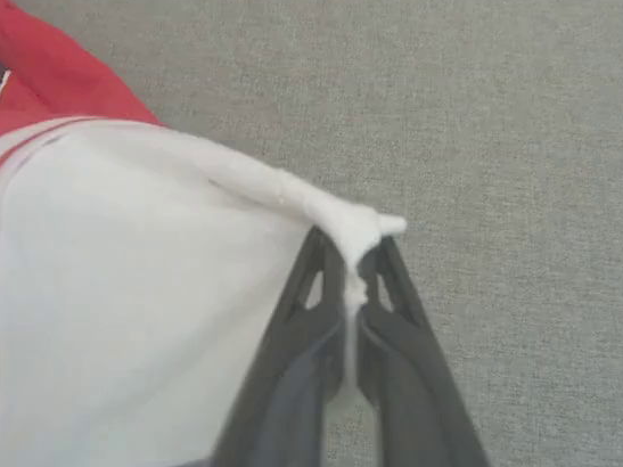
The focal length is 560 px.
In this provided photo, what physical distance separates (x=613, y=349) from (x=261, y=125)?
0.194m

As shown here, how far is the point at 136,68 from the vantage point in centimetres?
30.8

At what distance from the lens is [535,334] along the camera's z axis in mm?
245

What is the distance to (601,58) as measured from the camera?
31.0 centimetres

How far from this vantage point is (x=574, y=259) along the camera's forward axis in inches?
10.17

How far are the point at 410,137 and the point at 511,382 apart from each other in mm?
125

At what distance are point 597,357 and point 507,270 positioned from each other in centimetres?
5.1

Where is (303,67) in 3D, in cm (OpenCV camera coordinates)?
(-0.4, -9.2, 30.6)

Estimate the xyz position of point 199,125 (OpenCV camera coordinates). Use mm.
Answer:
(-57, -56, 290)

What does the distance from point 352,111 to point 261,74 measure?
56mm

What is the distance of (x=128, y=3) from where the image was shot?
33.2cm

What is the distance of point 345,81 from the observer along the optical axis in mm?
301

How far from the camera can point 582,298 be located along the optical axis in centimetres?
25.1

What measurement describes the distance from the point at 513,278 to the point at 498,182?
4.9cm

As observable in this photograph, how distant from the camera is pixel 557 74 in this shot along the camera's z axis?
0.998ft

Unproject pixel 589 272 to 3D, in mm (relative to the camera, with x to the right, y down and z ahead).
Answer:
(127, 18, 256)

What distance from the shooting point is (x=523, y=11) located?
1.075 ft

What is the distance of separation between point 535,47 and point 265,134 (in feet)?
0.545
